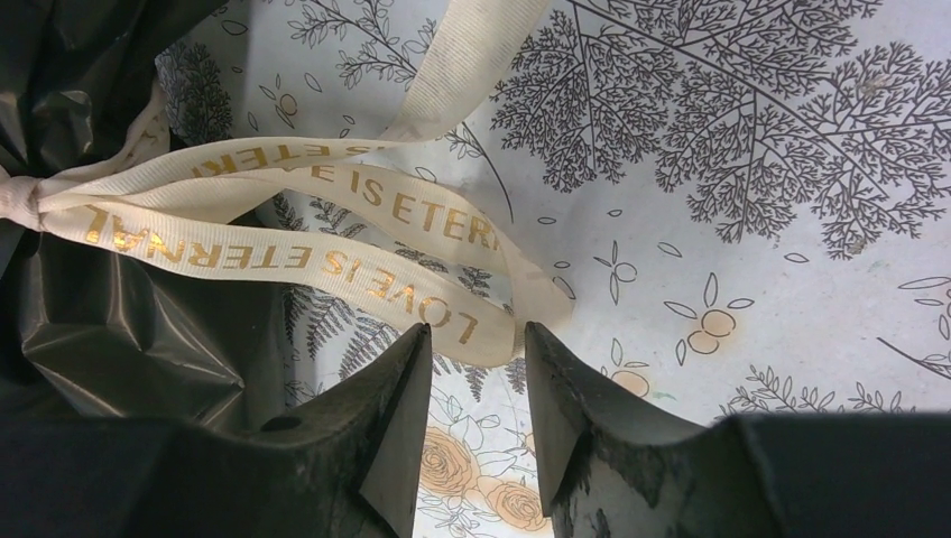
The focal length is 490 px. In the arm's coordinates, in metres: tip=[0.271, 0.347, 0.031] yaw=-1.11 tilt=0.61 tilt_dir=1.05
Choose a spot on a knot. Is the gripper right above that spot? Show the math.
Knot: at (18, 187)
Where the gripper would land: (484, 325)
Offset right in the picture ≈ -0.105 m
Offset up in the picture ≈ 0.049 m
Picture right, in the arm's axes = (cos(yaw), sin(yaw)) = (cos(-1.11), sin(-1.11)) = (0.445, -0.896)
Picture up, in the arm's axes = (-sin(yaw), cos(yaw)) = (0.896, 0.445)
Move = offset right · picture right + offset up · picture up = -0.105 · (0.445, -0.896) + 0.049 · (0.896, 0.445) = (-0.003, 0.116) m
Goal = tip + move = (0.271, 0.347) + (-0.003, 0.116) = (0.268, 0.463) m
Length of the move = √((-0.003)² + 0.116²) = 0.116 m
Lined up (within 0.02 m)? 0.116 ≥ 0.02, so no
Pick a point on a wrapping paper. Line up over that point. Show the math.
Wrapping paper: at (701, 154)
Where the gripper would land: (484, 325)
Offset right in the picture ≈ 0.057 m
Offset up in the picture ≈ 0.053 m
Picture right, in the arm's axes = (cos(yaw), sin(yaw)) = (cos(-1.11), sin(-1.11)) = (0.445, -0.896)
Picture up, in the arm's axes = (-sin(yaw), cos(yaw)) = (0.896, 0.445)
Move = offset right · picture right + offset up · picture up = 0.057 · (0.445, -0.896) + 0.053 · (0.896, 0.445) = (0.073, -0.027) m
Goal = tip + move = (0.271, 0.347) + (0.073, -0.027) = (0.344, 0.320) m
Length of the move = √(0.073² + (-0.027)²) = 0.078 m
Lined up before moving (within 0.02 m)? 0.078 ≥ 0.02, so no
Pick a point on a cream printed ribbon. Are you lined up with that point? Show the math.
Cream printed ribbon: at (149, 212)
Where the gripper would land: (484, 325)
Offset right in the picture ≈ -0.079 m
Offset up in the picture ≈ 0.040 m
Picture right, in the arm's axes = (cos(yaw), sin(yaw)) = (cos(-1.11), sin(-1.11)) = (0.445, -0.896)
Picture up, in the arm's axes = (-sin(yaw), cos(yaw)) = (0.896, 0.445)
Move = offset right · picture right + offset up · picture up = -0.079 · (0.445, -0.896) + 0.040 · (0.896, 0.445) = (0.001, 0.089) m
Goal = tip + move = (0.271, 0.347) + (0.001, 0.089) = (0.272, 0.436) m
Length of the move = √(0.001² + 0.089²) = 0.089 m
Lined up (within 0.02 m)? 0.089 ≥ 0.02, so no
